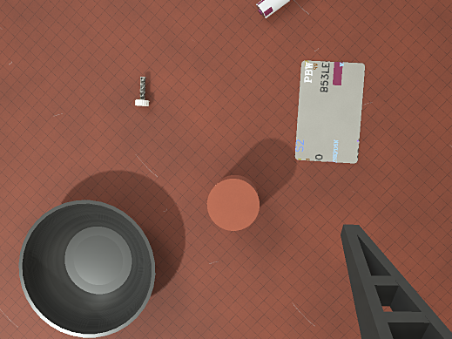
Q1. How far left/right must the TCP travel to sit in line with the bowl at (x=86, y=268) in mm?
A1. 102 mm left

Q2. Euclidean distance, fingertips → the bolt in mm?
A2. about 326 mm

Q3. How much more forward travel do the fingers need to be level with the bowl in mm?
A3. about 199 mm

